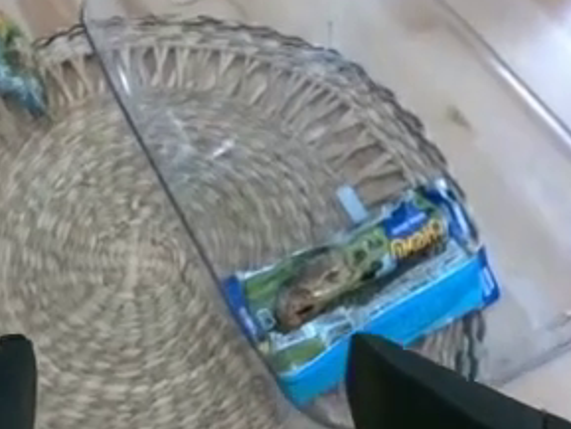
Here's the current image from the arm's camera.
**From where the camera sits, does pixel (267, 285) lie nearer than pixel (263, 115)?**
yes

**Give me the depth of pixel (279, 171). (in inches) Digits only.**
15.7

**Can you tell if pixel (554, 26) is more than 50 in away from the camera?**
no

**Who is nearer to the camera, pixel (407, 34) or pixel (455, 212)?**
pixel (455, 212)

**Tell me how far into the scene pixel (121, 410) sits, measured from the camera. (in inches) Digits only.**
12.6

